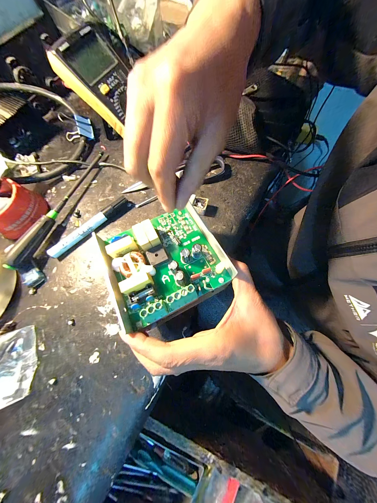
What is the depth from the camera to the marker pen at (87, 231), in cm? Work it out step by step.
Edge pixels: (49, 257), (126, 198)
Real size parallel to the image plane ≈ 15.2 cm
Size in pixels = √((126 − 49)² + (257 − 198)²) = 97 px
Focal length ≈ 160 px
Distance = focal length × real size / size in pixels = 160 × 15.2 / 97 = 25.1 cm
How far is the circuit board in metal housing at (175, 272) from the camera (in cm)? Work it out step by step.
Edge pixels: (114, 309), (235, 268)
Real size parallel to the image plane ≈ 12.9 cm
Size in pixels = √((235 − 114)² + (309 − 268)²) = 128 px
Distance = focal length × real size / size in pixels = 160 × 12.9 / 128 = 16.1 cm
